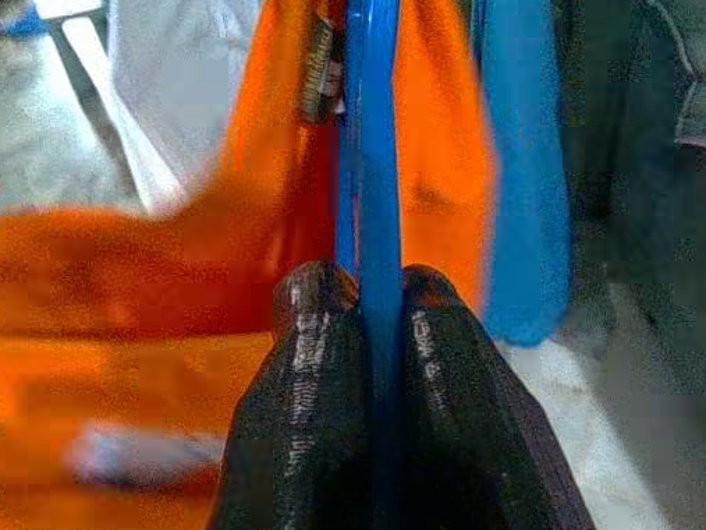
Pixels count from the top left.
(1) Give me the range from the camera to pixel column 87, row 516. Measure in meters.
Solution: The depth is 0.151 meters.
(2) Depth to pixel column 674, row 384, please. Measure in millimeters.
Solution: Around 879 millimeters.
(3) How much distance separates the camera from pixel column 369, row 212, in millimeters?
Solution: Its depth is about 83 millimeters.
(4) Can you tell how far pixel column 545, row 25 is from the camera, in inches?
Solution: It's roughly 24.9 inches from the lens.
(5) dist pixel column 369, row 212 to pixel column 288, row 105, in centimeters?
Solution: It comes to 8.4 centimeters.
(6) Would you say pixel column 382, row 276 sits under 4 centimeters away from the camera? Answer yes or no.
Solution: no
